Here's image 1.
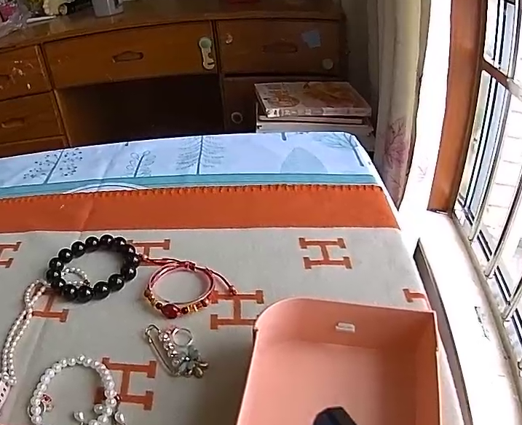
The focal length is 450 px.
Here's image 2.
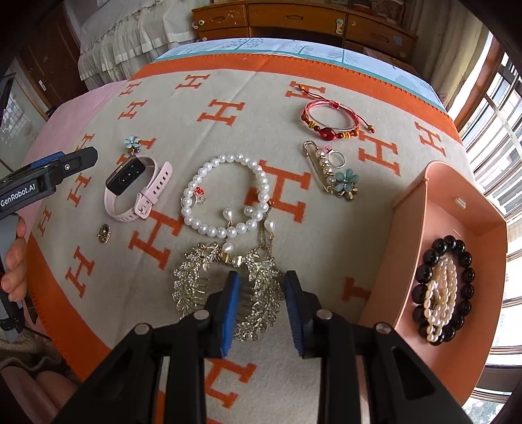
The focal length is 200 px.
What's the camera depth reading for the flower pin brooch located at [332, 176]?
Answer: The image puts the flower pin brooch located at [332, 176] at a depth of 0.150 m.
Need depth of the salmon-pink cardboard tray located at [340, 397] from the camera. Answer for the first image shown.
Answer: The distance from the camera to the salmon-pink cardboard tray located at [340, 397] is 0.298 m.
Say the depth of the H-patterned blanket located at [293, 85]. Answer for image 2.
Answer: The range from the camera to the H-patterned blanket located at [293, 85] is 0.209 m.
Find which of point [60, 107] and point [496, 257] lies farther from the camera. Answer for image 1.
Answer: Between point [60, 107] and point [496, 257], the more distant from the lens is point [60, 107].
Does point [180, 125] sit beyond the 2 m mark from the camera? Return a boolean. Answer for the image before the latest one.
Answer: False
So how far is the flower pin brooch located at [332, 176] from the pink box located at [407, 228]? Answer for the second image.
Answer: distance from the flower pin brooch located at [332, 176] to the pink box located at [407, 228] is roughly 0.072 m
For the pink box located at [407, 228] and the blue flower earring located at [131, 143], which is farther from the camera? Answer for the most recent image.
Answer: As for the pink box located at [407, 228] and the blue flower earring located at [131, 143], the farther away is the blue flower earring.
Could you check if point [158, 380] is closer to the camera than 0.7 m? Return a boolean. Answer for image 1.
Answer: True
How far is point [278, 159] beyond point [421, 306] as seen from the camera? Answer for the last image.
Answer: Depth-wise, point [278, 159] exceeds point [421, 306] by 0.066 m.
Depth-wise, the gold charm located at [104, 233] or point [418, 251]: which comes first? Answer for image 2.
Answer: Checking the gold charm located at [104, 233] against point [418, 251], the one with less depth is point [418, 251].
